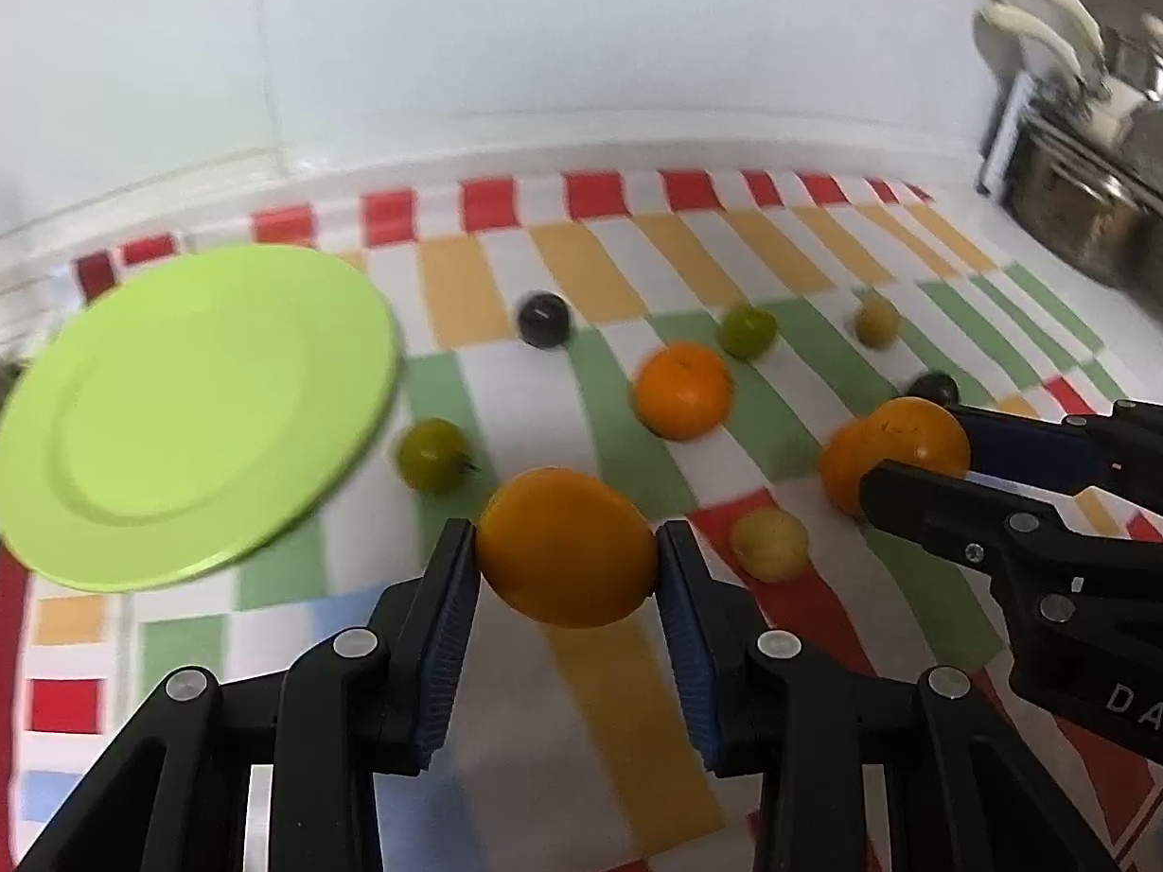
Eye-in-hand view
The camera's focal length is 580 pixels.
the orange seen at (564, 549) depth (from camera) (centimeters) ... 10.3
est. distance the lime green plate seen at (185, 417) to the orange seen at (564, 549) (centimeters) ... 21.3
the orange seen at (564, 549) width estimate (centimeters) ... 3.6
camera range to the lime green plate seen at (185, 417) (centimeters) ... 22.6
